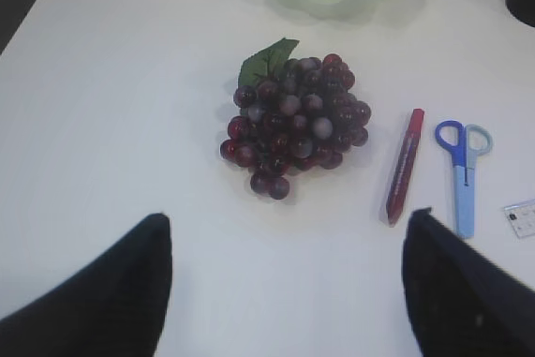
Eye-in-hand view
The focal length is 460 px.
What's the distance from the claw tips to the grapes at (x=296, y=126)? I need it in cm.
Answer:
about 25.1 cm
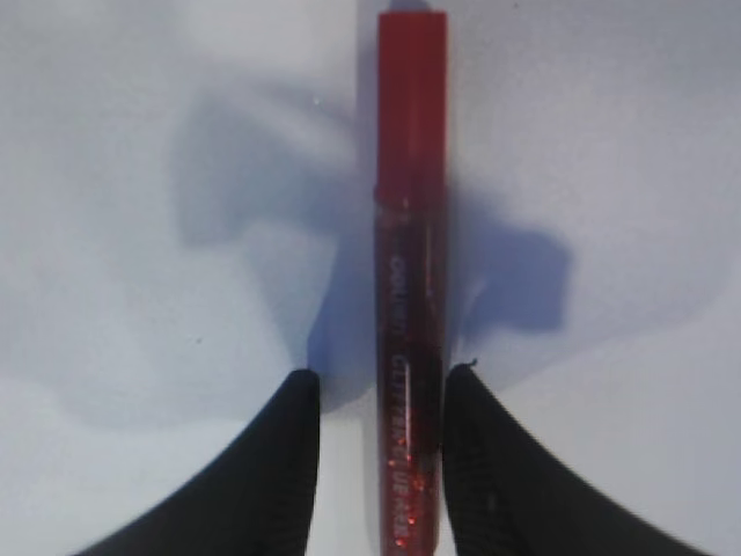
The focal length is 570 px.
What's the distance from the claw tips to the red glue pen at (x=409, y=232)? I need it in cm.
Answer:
about 4.1 cm
